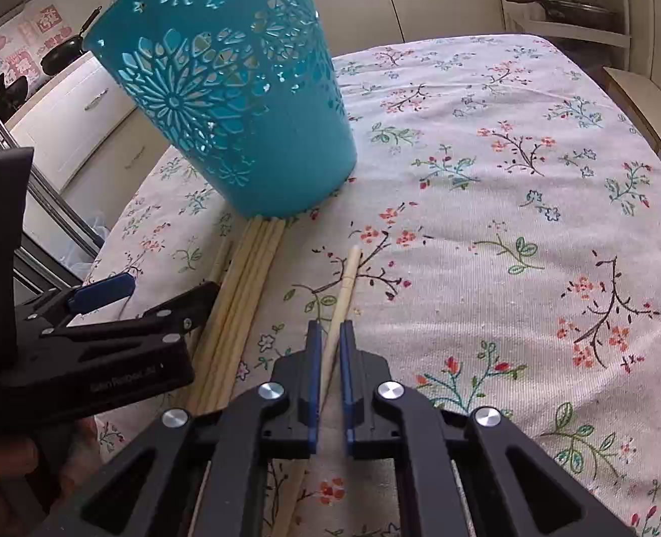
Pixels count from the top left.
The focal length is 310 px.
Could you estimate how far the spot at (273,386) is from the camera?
About 3.3 inches.
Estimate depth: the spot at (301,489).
Somewhere near 3.8 inches.
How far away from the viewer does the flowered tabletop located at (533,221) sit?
The flowered tabletop located at (533,221) sits about 5.0 inches away.
